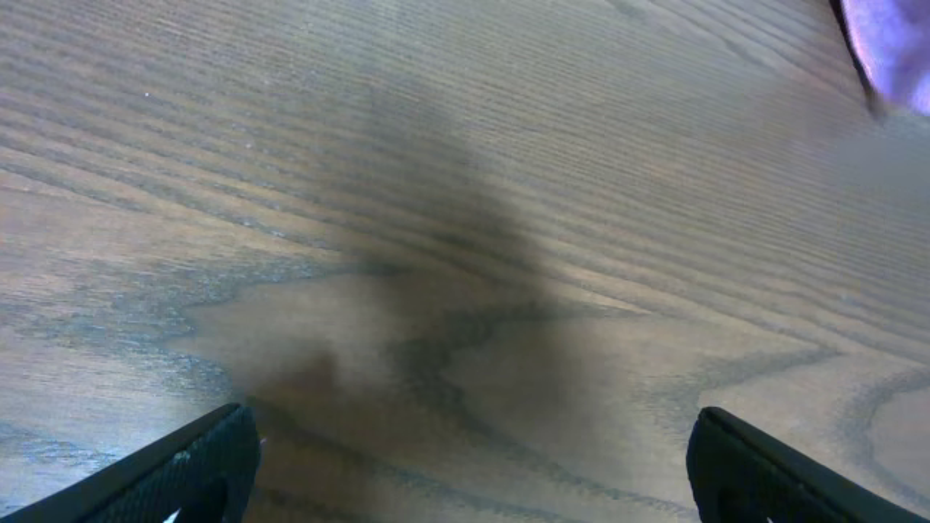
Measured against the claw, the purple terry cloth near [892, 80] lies right.
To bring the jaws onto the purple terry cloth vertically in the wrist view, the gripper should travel 42 mm up.
